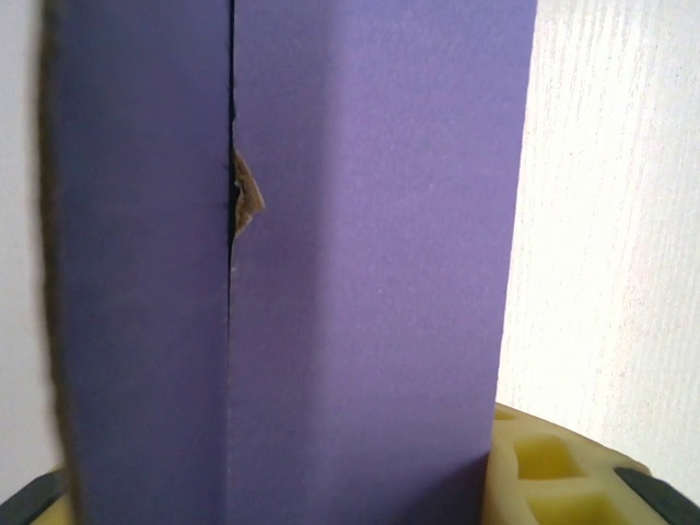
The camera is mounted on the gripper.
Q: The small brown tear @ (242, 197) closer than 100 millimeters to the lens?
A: Yep.
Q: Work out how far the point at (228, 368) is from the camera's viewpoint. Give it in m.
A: Estimated at 0.064 meters.
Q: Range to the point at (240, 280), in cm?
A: About 6.1 centimeters from the camera.
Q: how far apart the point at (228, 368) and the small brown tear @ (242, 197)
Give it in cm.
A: It comes to 2.5 centimeters.
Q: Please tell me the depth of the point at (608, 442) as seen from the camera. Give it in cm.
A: About 16.9 centimeters from the camera.
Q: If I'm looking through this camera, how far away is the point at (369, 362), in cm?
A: About 6.5 centimeters from the camera.
